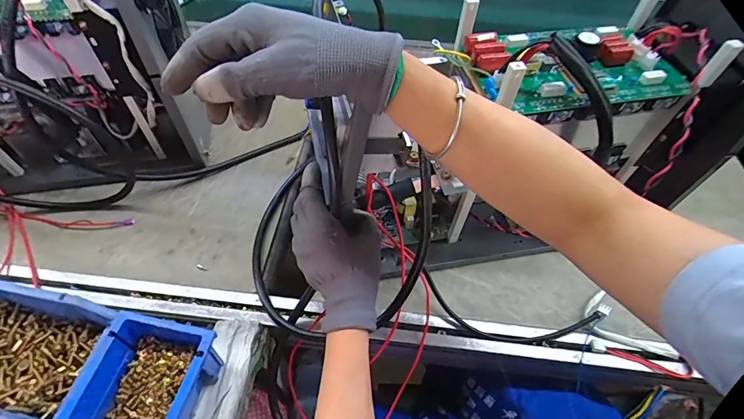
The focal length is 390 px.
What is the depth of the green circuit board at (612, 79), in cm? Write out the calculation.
Opposite edges: (475, 75), (685, 75)
Real size ≈ 22.0 cm
Size in pixels = 685 - 475 = 210 px
Depth = focal length * real size / size in pixels = 390 * 22.0 / 210 = 40.9 cm
